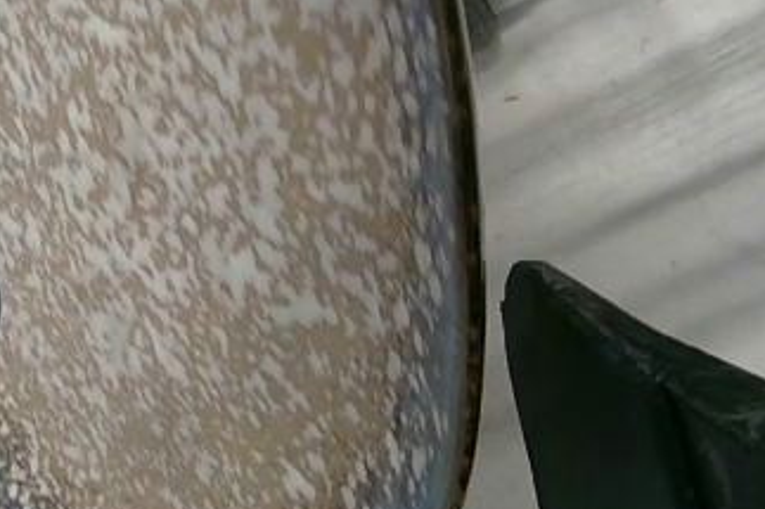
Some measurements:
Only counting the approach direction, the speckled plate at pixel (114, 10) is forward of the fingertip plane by 0.05 metres.
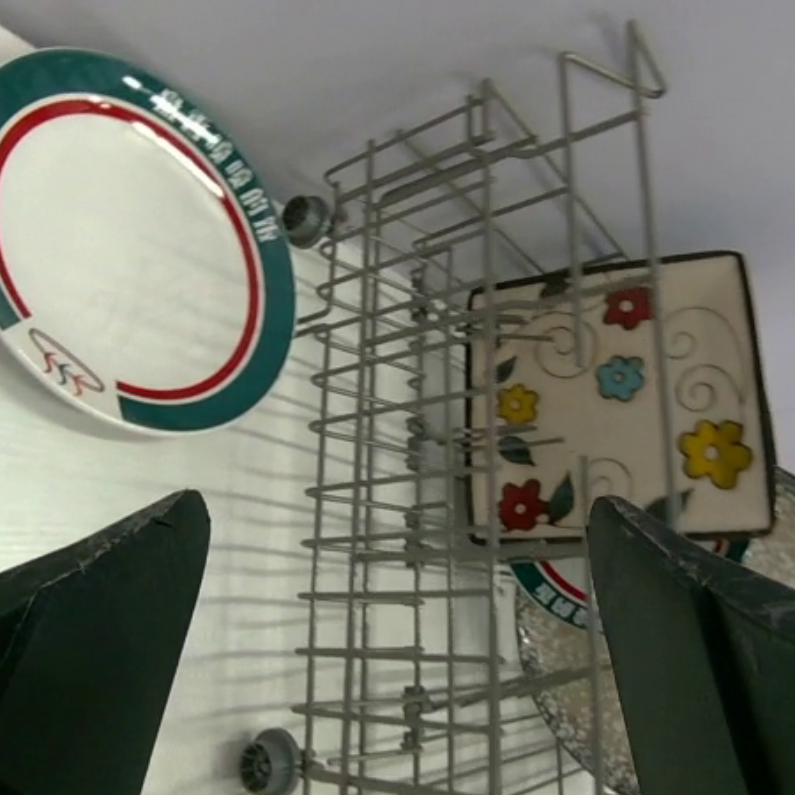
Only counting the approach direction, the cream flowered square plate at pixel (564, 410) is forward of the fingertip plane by 0.26 metres.
